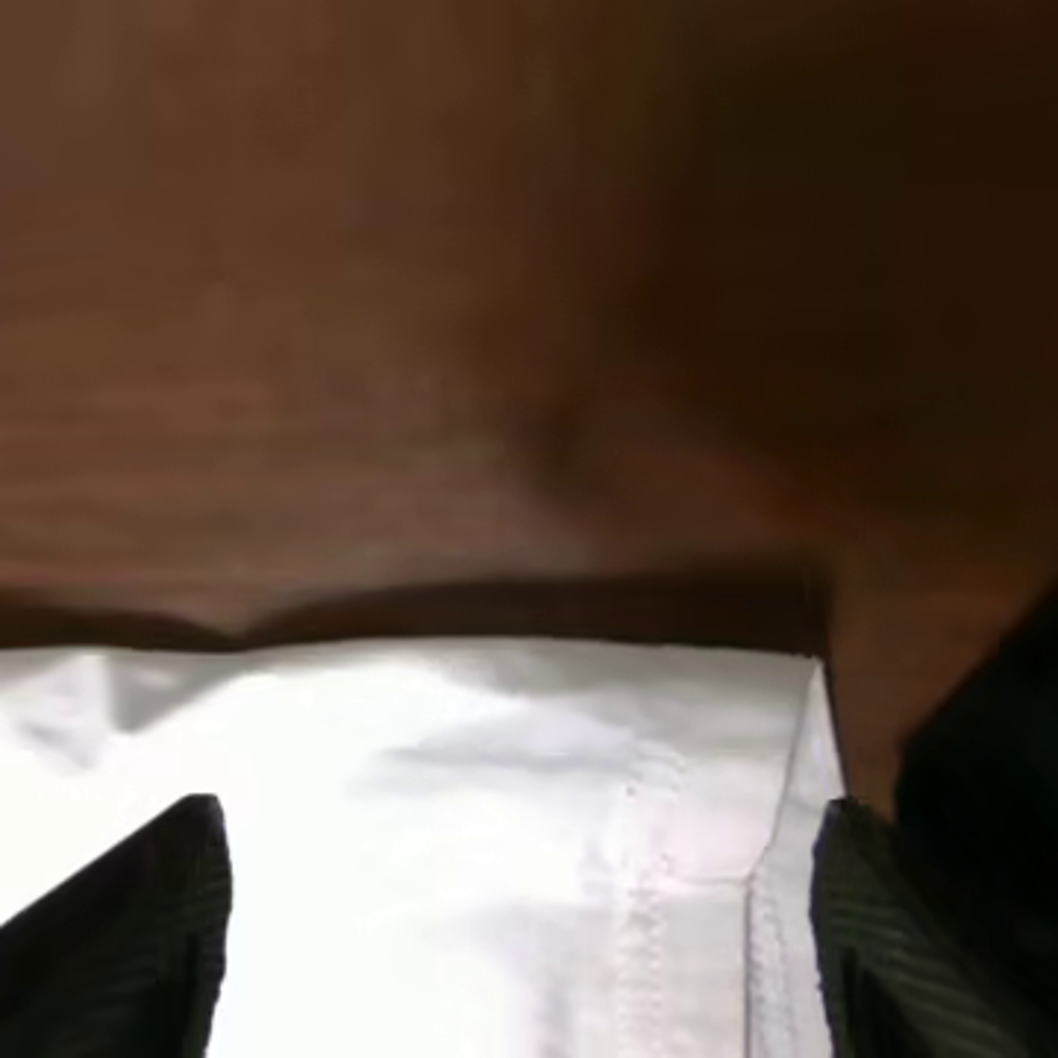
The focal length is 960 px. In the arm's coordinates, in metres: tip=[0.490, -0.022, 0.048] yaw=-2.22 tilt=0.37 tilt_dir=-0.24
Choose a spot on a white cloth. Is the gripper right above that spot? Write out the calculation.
White cloth: pixel (524, 809)
Where the gripper would land: (569, 730)
Gap right in the image ~ -0.007 m
Gap up in the image ~ -0.015 m
Image right, in the arm's axes = (cos(yaw), sin(yaw)) = (cos(-2.22), sin(-2.22)) = (-0.605, -0.797)
Image up, in the arm's axes = (-sin(yaw), cos(yaw)) = (0.797, -0.605)
Move = gap right * image right + gap up * image up = -0.007 * (-0.605, -0.797) + (-0.015) * (0.797, -0.605) = (-0.008, 0.015) m
Goal = tip + move = (0.490, -0.022) + (-0.008, 0.015) = (0.482, -0.007) m
Length of the move = sqrt((-0.008)**2 + 0.015**2) = 0.017 m
Lined up (within 0.02 m)? 0.017 < 0.02, so yes
